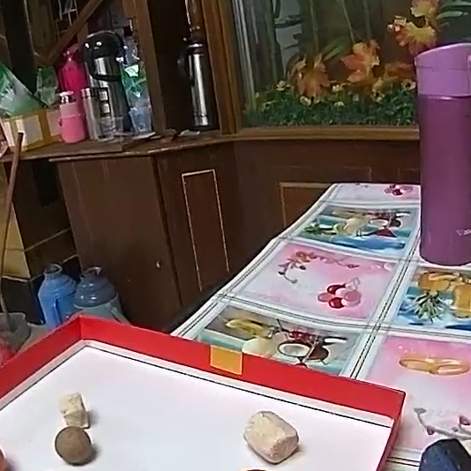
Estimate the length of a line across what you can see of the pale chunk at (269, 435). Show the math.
Real span ≈ 3.2 cm
Endpoints: (249, 420), (292, 454)
Apparent span = sqrt((292 - 249)^2 + (454 - 420)^2) = 55 px
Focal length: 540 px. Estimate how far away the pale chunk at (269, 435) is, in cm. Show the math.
Depth = focal length * real span / apparent span = 540 * 3.2 / 55 = 31.4 cm
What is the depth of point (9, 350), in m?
2.018
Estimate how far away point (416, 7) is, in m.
1.205
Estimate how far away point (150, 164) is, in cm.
158.0
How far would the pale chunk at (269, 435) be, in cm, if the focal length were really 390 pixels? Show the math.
Depth = focal length * real span / apparent span = 390 * 3.2 / 55 = 22.7 cm
